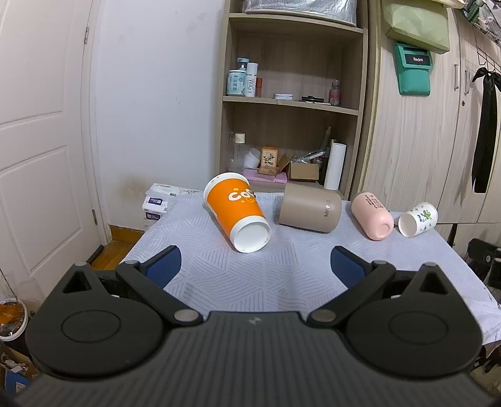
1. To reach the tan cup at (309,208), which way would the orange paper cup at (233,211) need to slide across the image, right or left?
right
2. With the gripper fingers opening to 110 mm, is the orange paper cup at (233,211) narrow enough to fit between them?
yes
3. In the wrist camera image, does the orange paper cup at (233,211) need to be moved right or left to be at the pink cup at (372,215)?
right
